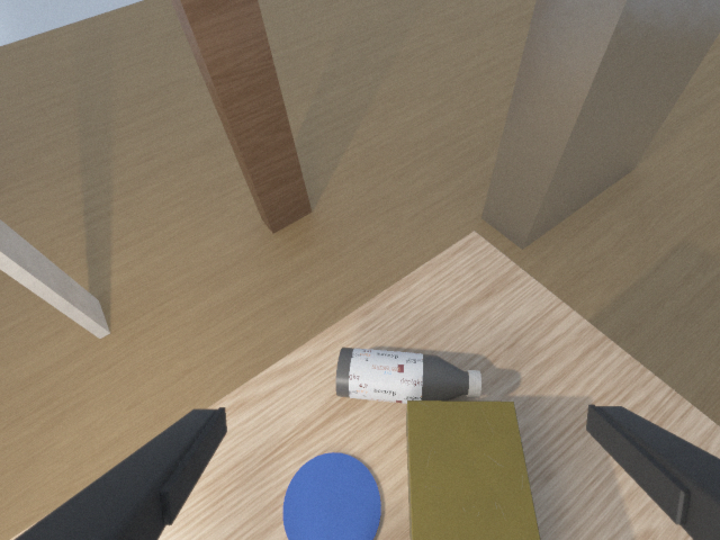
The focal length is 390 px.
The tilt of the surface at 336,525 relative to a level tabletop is 0 deg.
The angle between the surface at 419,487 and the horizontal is 0 deg.
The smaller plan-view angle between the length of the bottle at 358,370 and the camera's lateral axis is 7 deg.
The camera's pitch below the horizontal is 54 deg.
